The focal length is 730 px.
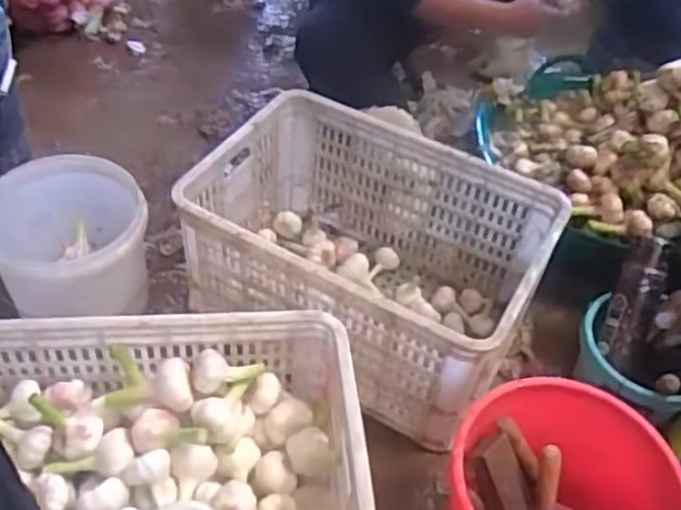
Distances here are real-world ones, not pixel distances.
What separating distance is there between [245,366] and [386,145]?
1.686 ft

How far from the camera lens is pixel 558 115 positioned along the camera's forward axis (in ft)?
5.045

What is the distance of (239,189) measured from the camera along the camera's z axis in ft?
4.032

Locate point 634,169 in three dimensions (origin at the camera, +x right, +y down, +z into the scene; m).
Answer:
(0.515, -0.151, 1.288)

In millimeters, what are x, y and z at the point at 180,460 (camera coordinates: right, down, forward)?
(-200, 255, 901)

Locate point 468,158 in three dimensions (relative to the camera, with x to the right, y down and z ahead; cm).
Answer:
(20.8, -15.8, 119.2)

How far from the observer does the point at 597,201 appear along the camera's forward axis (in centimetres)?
127.5

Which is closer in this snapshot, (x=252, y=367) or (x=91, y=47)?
(x=252, y=367)

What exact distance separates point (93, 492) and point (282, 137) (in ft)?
2.427

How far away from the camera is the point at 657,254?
1.115 meters

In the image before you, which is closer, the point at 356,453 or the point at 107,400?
the point at 356,453

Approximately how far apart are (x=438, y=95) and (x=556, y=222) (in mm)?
732

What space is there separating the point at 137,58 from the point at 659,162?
1.334 m

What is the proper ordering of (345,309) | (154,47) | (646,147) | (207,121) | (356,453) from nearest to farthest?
(356,453)
(345,309)
(646,147)
(207,121)
(154,47)

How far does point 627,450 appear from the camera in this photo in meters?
0.929

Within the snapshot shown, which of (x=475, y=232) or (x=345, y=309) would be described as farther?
(x=475, y=232)

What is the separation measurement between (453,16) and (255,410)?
0.880m

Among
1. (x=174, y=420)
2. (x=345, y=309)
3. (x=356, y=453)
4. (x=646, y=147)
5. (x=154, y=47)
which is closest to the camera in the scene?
(x=356, y=453)

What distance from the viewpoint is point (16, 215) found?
4.106ft

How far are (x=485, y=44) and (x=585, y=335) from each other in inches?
35.82

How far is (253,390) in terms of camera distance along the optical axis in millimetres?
980

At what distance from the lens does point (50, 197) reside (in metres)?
1.248

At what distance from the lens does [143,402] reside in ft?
3.006
